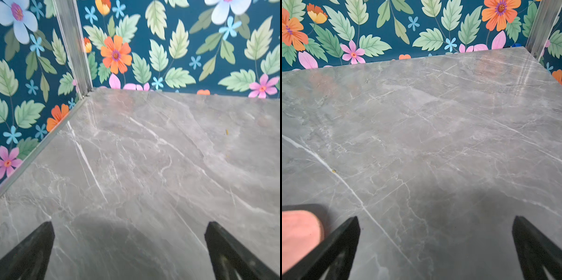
Straight-line distance, gripper fingertips to the tray at (285, 230)?
A) 6.8 inches B) 10.2 inches C) 4.5 inches

A

